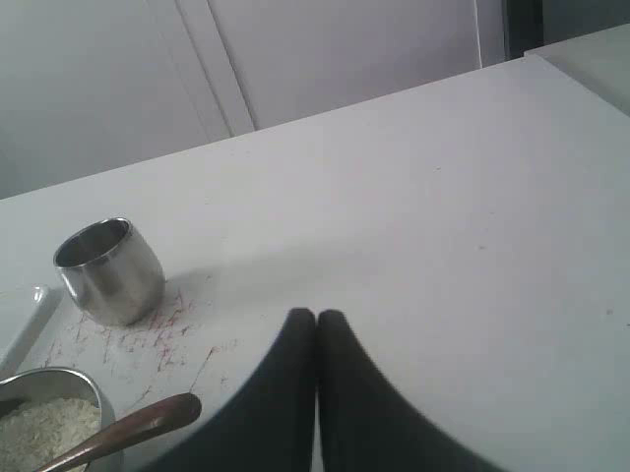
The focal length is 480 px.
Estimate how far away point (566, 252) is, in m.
0.377
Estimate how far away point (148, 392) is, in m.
0.371
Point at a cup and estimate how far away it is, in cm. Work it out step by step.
Position in the image: (109, 270)
Endpoints: (81, 229), (141, 318)
Size in the image = sqrt((141 - 81)^2 + (318 - 229)^2) = 107 px
Physical size ≈ 9.6 cm
Distance from the camera = focal length * physical size / size in the image = 480 * 9.6 / 107 = 43.1 cm
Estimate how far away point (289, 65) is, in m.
1.086
